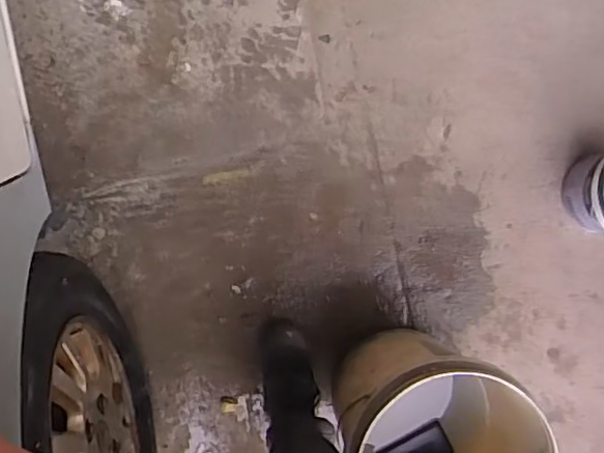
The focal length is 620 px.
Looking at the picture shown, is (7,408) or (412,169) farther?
(412,169)

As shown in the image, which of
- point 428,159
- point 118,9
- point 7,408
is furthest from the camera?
point 428,159

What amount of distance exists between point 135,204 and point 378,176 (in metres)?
0.477

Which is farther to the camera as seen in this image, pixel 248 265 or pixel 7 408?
pixel 248 265

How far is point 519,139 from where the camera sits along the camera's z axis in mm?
1257

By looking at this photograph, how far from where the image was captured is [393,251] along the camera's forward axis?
1.228m

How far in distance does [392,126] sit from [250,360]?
546mm

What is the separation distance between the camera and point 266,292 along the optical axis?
1.236m

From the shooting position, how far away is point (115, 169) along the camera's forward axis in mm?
1172

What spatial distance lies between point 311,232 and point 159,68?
1.391 ft

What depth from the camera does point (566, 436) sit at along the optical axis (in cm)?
131.1

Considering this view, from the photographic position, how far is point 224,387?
1.221 meters

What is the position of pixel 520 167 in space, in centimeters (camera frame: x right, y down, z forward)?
(43.5, -11.8, 124.7)

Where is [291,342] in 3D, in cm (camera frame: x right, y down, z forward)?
(-2.0, 21.9, 116.1)

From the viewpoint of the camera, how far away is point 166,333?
1.221 m

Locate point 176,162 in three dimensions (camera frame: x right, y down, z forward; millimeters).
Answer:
(-244, -125, 1191)

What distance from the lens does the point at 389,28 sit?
4.004 feet

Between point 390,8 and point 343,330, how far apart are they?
25.55 inches

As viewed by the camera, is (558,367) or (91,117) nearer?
(91,117)

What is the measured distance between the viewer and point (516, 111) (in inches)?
50.21

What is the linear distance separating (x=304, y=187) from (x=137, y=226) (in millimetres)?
337

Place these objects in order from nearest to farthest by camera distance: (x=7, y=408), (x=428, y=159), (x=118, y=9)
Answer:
(x=7, y=408)
(x=118, y=9)
(x=428, y=159)

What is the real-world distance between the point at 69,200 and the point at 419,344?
70.5 centimetres
